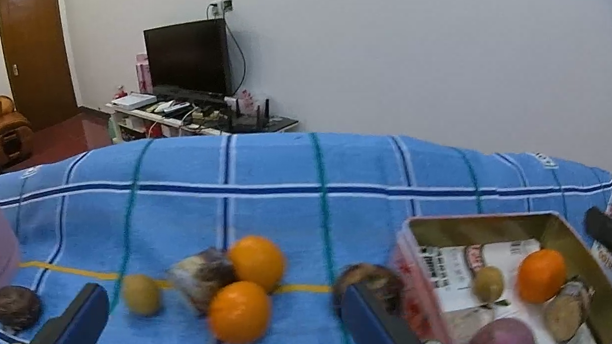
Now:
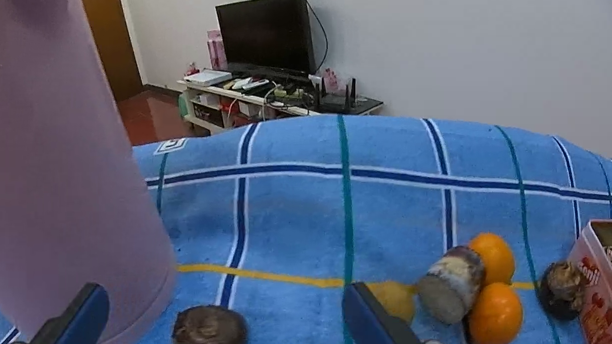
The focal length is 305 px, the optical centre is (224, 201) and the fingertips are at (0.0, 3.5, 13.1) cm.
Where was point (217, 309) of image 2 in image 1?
[23, 289]
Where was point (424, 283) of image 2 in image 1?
[168, 277]
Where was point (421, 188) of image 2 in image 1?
[199, 198]
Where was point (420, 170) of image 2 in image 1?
[201, 181]
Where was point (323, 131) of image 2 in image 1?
[127, 155]
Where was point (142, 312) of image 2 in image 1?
out of view
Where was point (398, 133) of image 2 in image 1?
[190, 150]
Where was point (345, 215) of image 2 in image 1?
[126, 222]
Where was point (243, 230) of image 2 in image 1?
[62, 236]
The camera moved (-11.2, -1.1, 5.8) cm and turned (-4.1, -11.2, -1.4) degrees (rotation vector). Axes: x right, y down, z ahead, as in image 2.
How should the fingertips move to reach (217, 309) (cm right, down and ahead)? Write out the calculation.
Match in image 1: (23, 289)
Lens distortion: too large to triangulate
Depth ≈ 15.9 cm
Right of the camera ≈ -0.4 cm
Down from the camera ≈ 5.9 cm
From the fingertips = (right, down, depth) − fingertips = (-0.4, 5.9, 15.9) − (0.0, 3.5, 13.1) = (-0.4, 2.4, 2.8) cm
Between the fingers? no
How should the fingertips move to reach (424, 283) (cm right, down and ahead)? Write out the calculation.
Match in image 1: (168, 277)
Lens distortion: too large to triangulate
Depth ≈ 14.1 cm
Right of the camera ≈ 11.3 cm
Down from the camera ≈ 4.6 cm
From the fingertips = (right, down, depth) − fingertips = (11.3, 4.6, 14.1) − (0.0, 3.5, 13.1) = (11.3, 1.1, 1.0) cm
Between the fingers? no
